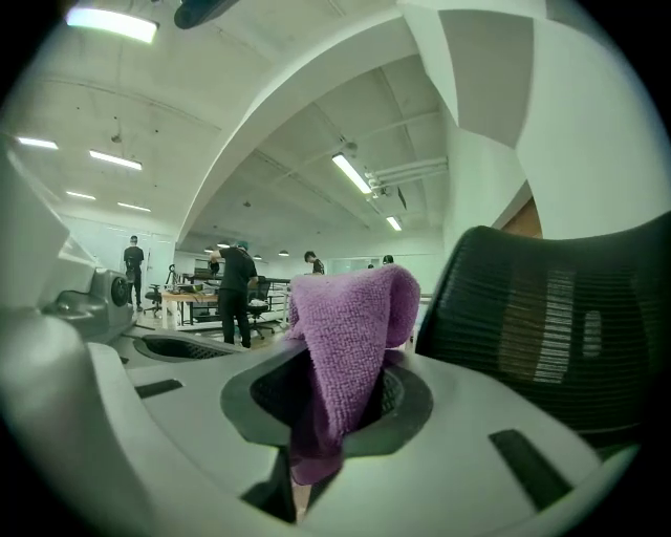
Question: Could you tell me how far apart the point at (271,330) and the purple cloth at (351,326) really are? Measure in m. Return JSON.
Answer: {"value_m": 3.32}

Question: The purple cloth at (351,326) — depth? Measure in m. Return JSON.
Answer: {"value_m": 0.06}

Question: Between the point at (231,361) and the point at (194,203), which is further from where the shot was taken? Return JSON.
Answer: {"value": "point at (194,203)"}

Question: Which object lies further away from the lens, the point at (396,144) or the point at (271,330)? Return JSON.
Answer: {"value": "point at (271,330)"}

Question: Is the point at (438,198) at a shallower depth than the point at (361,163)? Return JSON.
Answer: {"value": false}

